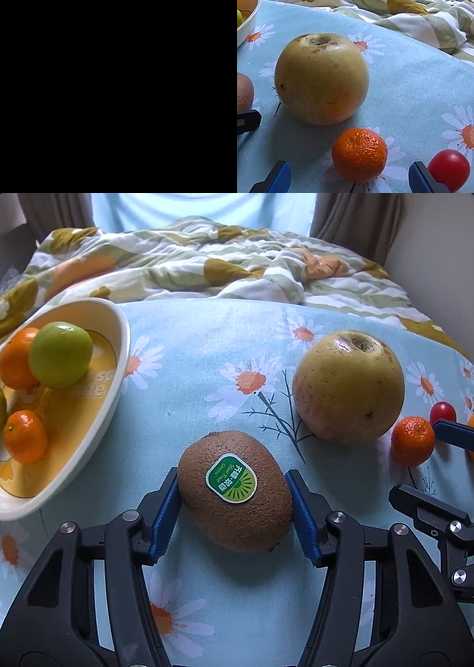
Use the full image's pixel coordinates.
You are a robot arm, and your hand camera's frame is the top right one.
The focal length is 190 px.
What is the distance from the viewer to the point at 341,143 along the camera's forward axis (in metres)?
0.116

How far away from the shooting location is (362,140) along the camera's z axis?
0.373 feet

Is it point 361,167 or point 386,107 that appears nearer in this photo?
point 361,167

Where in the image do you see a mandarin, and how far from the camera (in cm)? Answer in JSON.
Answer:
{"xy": [359, 155], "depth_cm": 10.9}

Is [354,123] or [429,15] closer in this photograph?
[354,123]

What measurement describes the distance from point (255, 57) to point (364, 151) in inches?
7.20

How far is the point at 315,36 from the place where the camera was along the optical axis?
13.8 cm

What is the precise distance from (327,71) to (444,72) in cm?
13.2

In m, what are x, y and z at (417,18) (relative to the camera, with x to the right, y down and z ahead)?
(0.153, -0.195, 0.430)

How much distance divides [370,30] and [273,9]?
0.180 meters

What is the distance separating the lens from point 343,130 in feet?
0.495

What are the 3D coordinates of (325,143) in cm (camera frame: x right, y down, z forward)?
(-2.3, 3.6, 14.5)

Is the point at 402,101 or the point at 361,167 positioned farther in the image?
the point at 402,101

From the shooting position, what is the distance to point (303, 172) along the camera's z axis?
0.131 metres

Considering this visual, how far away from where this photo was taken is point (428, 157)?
0.135 m

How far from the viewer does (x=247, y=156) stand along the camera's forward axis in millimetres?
138

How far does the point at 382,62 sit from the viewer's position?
0.195 m

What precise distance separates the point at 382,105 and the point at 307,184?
0.291 ft
